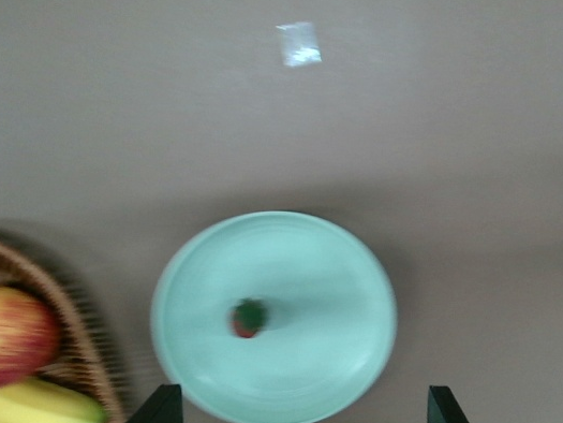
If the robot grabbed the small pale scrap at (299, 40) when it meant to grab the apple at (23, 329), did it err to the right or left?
right
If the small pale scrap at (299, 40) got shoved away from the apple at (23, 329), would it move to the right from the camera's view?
yes
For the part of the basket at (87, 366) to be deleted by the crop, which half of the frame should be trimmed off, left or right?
left
